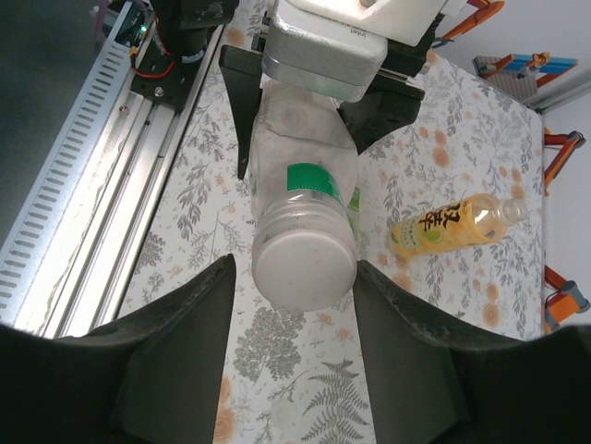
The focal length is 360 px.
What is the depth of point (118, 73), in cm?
47.3
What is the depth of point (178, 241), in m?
0.46
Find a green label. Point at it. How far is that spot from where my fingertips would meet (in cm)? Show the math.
Where the fingertips would meet: at (293, 267), depth ≈ 14.9 cm
Green label: at (305, 176), depth ≈ 16.1 cm
Forward = object depth - fingertip depth = 16.1 - 14.9 = 1.2 cm
Right of the fingertips ≈ 0.5 cm
Down from the fingertips ≈ -3.9 cm
Distance = √(forward² + right² + down²) = √(1.2² + 0.5² + (-3.9)²) = 4.1 cm
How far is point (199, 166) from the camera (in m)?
0.49
